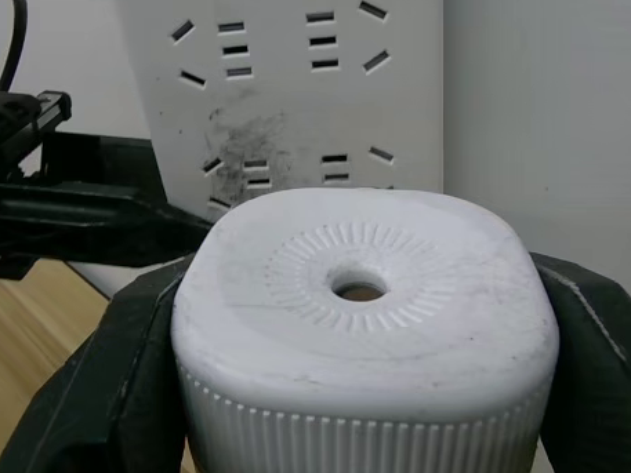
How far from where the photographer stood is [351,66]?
0.142m

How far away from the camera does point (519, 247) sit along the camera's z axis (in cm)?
8.9

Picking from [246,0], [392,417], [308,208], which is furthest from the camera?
[246,0]

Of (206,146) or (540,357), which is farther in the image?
(206,146)

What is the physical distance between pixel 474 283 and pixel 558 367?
0.058ft

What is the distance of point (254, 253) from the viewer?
88 millimetres

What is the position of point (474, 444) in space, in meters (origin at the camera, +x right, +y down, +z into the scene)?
(0.019, 0.025, 0.065)

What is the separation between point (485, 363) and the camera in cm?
6.6

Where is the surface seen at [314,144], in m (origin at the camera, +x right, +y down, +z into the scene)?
(-0.001, -0.027, 0.155)

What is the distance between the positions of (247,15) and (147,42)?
0.093 ft

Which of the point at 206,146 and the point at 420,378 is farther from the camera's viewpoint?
the point at 206,146

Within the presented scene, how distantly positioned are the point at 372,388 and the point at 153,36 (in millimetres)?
114

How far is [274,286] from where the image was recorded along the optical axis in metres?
0.080

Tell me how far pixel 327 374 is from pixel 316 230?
3.5cm

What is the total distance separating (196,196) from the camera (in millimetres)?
165

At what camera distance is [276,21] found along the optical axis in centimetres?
13.5

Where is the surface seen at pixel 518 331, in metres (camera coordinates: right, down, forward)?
(0.026, 0.012, 0.070)

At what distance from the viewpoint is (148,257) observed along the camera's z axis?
15.8 cm

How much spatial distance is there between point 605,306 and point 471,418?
2.6 cm

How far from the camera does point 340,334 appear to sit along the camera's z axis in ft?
0.232

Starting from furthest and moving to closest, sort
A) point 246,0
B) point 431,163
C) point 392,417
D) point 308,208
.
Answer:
point 431,163
point 246,0
point 308,208
point 392,417

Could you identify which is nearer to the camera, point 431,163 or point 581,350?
point 581,350
